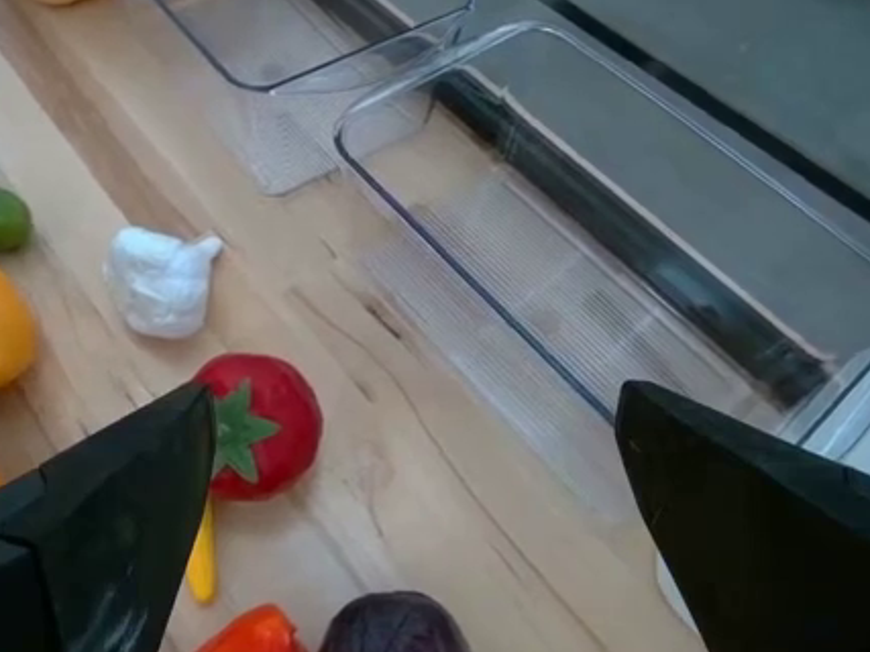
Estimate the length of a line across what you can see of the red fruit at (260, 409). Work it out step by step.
Physical size ≈ 6.0 cm
Edge pixels: (253, 355), (271, 494)
Size in pixels = √((271 - 253)² + (494 - 355)²) = 140 px
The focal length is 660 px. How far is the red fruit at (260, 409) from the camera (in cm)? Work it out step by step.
Distance from the camera = focal length × physical size / size in pixels = 660 × 6.0 / 140 = 28.3 cm
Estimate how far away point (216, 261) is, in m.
0.390
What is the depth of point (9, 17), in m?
0.493
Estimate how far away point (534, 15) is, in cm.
190.9
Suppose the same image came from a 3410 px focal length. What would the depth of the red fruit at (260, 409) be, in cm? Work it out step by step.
Distance from the camera = focal length × physical size / size in pixels = 3410 × 6.0 / 140 = 146.1 cm
